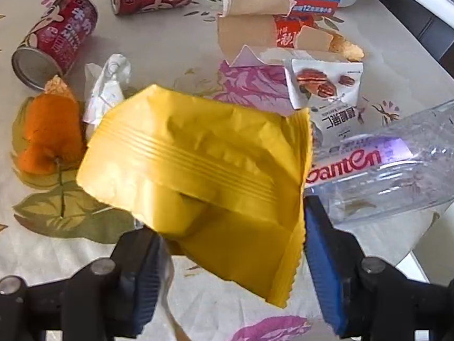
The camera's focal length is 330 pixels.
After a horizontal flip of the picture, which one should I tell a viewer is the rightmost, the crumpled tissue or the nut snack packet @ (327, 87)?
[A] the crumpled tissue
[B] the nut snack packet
[A]
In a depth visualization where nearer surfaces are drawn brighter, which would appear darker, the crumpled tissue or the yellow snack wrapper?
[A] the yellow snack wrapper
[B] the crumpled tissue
[B]
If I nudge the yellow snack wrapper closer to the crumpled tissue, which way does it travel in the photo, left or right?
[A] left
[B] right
[A]
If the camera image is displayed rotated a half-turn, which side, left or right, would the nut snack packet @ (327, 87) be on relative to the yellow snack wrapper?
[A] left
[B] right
[A]
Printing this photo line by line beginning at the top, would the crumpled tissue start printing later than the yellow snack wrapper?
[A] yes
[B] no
[B]
